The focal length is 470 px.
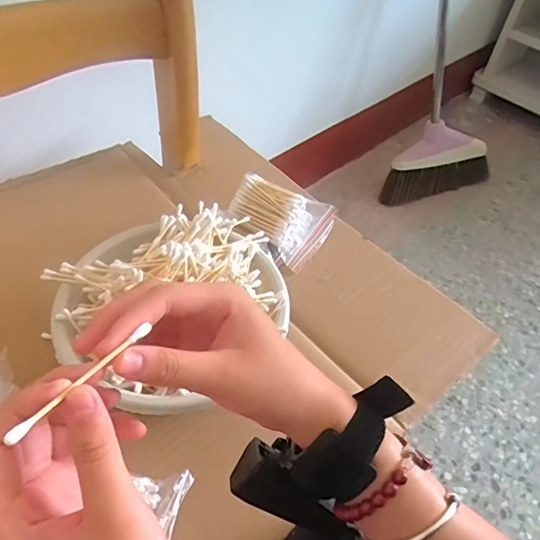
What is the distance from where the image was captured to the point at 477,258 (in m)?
1.205

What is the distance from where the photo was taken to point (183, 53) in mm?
507

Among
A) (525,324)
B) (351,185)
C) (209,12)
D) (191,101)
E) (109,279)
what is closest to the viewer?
(109,279)

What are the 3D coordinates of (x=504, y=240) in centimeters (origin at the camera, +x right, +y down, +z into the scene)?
(63.3, -8.0, 126.6)

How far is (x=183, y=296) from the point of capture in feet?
0.747

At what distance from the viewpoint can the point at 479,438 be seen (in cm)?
87.8

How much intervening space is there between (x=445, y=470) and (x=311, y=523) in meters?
0.640

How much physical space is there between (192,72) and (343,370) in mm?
361

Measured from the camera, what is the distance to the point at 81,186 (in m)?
0.583

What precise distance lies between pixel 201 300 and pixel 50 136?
540 mm

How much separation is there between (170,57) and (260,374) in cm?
41.3

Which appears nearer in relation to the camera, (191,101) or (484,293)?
(191,101)

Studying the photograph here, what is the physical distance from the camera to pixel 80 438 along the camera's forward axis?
0.182m

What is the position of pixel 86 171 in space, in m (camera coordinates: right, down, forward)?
(-0.234, -0.126, 0.600)

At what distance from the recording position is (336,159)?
5.297 feet

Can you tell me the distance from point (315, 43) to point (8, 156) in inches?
45.37

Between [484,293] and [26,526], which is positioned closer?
[26,526]

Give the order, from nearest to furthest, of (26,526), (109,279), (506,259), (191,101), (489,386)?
(26,526)
(109,279)
(191,101)
(489,386)
(506,259)

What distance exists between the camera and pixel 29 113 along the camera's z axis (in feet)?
2.026

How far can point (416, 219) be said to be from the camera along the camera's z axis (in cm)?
127.9

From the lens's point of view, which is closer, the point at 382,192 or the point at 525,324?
the point at 525,324

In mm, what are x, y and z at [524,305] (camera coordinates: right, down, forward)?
(602, 83, 1112)

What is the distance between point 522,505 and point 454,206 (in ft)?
2.541
